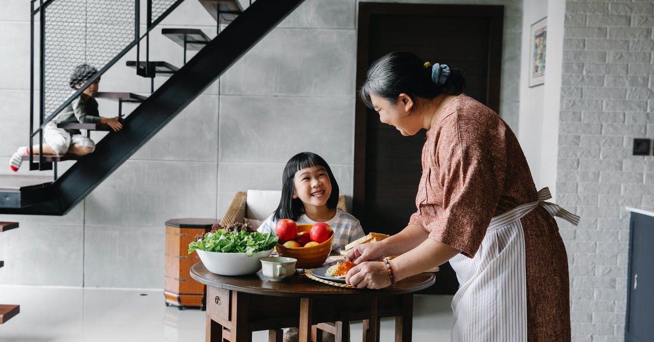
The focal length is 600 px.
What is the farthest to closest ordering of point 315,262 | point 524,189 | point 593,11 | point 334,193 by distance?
point 593,11, point 334,193, point 315,262, point 524,189

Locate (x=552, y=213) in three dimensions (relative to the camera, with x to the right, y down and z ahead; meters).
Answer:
(0.67, 0.13, 1.79)

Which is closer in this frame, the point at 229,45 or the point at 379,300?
the point at 379,300

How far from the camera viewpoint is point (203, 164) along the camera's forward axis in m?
4.91

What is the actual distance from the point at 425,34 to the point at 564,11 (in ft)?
4.17

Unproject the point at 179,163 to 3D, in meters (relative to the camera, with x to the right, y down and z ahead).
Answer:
(-1.20, -0.06, 4.90)

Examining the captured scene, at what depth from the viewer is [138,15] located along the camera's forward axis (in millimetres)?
3705

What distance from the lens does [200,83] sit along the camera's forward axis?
158 inches

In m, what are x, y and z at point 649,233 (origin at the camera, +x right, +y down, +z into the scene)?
(1.90, 0.37, 3.56)

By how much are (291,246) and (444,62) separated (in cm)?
321

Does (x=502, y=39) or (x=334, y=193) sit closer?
(x=334, y=193)

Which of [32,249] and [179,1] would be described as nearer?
[179,1]

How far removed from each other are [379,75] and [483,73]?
134 inches

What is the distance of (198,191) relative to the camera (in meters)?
4.92

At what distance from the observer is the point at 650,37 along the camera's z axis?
12.5 feet

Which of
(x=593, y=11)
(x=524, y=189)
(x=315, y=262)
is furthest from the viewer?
(x=593, y=11)

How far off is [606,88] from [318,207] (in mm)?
2104

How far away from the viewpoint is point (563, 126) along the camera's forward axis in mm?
3861

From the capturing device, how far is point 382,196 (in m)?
4.97

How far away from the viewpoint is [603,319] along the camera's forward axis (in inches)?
154

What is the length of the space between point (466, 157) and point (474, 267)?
1.41 ft

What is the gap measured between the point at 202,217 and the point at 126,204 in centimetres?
63

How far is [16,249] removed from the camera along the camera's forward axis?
492 centimetres
